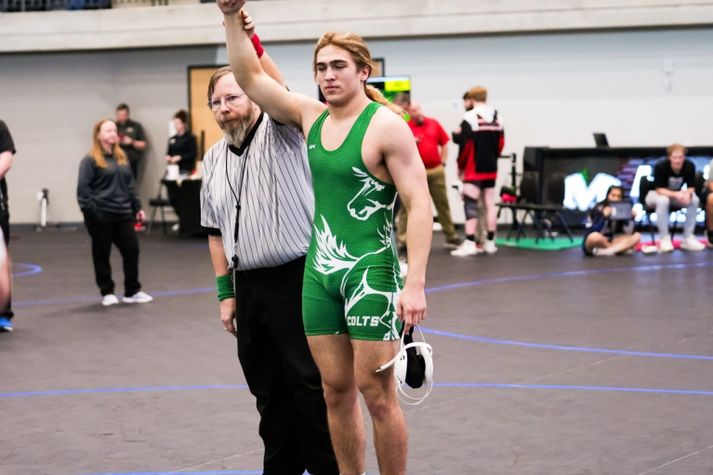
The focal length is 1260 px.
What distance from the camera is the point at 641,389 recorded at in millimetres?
7484

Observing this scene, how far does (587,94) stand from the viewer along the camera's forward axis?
20.0 meters

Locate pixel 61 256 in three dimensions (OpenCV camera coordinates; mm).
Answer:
(-4018, 253, 17063)

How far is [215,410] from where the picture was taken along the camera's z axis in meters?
7.06

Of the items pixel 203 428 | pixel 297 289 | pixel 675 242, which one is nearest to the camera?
pixel 297 289

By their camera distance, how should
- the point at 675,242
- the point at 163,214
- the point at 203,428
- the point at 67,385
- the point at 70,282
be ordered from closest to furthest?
the point at 203,428 < the point at 67,385 < the point at 70,282 < the point at 675,242 < the point at 163,214

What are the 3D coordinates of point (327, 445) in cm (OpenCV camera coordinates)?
(-12, 85, 517)

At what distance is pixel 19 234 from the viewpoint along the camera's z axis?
2145 cm

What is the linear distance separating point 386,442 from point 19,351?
5.21 meters

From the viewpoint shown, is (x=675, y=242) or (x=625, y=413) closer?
(x=625, y=413)

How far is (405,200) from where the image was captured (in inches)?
179

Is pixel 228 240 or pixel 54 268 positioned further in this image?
pixel 54 268

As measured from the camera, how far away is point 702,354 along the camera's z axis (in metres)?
8.67

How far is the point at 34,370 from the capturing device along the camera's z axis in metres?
8.44

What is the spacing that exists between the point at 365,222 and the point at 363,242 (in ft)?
0.24

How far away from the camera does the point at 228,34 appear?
4617 mm

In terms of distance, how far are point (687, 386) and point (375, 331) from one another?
359cm

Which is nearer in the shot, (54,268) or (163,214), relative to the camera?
(54,268)

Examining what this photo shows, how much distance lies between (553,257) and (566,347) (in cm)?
667

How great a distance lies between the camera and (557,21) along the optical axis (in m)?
19.5

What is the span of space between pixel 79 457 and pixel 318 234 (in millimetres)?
2031

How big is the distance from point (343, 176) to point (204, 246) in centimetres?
1339

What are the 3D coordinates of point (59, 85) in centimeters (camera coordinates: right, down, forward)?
(-538, -275, 2270)
